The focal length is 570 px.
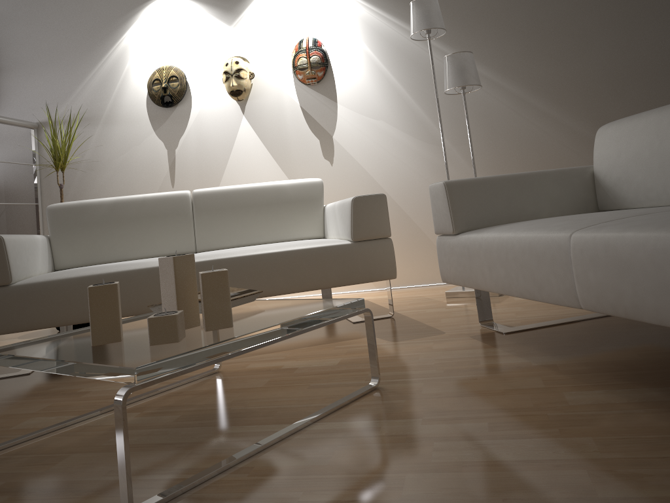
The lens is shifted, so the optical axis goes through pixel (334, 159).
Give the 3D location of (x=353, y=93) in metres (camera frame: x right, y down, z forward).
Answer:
(0.13, -0.45, 3.89)

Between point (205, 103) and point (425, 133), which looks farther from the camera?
point (205, 103)

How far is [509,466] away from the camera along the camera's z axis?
103 cm

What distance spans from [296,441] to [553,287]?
749 mm

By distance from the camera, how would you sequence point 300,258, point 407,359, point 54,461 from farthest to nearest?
1. point 300,258
2. point 407,359
3. point 54,461

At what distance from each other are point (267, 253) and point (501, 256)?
1091 mm

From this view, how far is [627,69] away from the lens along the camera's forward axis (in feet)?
11.5

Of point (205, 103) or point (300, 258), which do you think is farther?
point (205, 103)

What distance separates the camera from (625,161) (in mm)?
2074

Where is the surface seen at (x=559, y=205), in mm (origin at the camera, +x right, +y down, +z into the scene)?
(858, 177, 2193)

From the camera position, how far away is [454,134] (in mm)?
3716

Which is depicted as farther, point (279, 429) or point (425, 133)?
point (425, 133)

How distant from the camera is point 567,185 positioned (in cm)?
222

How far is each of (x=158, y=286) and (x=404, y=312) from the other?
45.7 inches

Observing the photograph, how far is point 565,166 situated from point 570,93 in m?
0.46

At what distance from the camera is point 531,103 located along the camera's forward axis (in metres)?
3.62

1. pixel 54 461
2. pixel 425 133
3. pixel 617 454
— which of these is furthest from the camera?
pixel 425 133

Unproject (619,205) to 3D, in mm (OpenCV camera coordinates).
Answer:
(1041, 167, 2098)

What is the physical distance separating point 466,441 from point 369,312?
1.67 ft

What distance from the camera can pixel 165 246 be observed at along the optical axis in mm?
2964

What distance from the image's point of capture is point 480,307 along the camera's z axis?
228 centimetres

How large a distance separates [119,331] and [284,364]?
2.61ft

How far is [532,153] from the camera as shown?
3.60 meters
